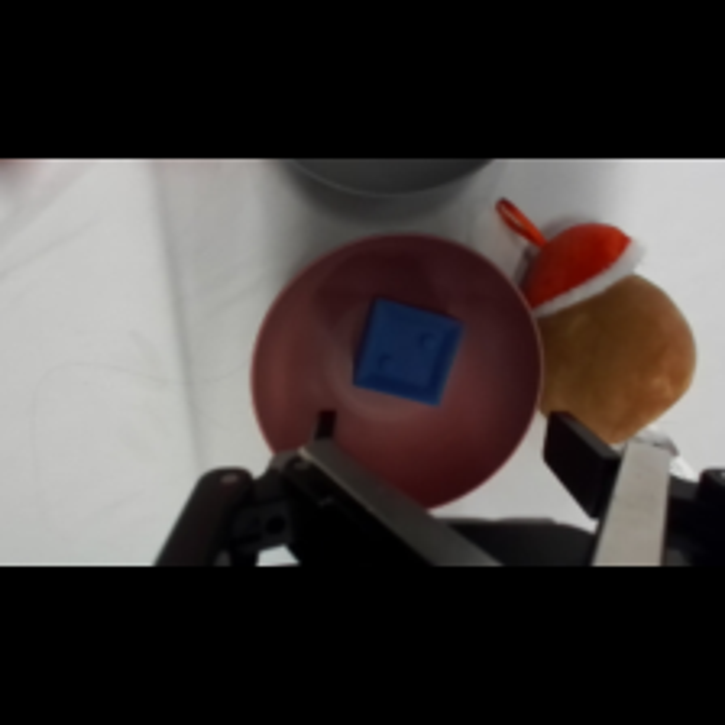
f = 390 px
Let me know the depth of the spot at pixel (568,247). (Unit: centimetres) That's 24.1 cm.
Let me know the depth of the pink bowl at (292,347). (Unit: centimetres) That's 25.3 cm.
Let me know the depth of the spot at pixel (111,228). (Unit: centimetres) That's 25.4 cm.
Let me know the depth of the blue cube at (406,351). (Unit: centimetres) That's 25.1 cm.
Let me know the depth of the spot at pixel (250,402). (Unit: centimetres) That's 28.7 cm.
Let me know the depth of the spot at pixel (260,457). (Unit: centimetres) That's 29.8 cm.
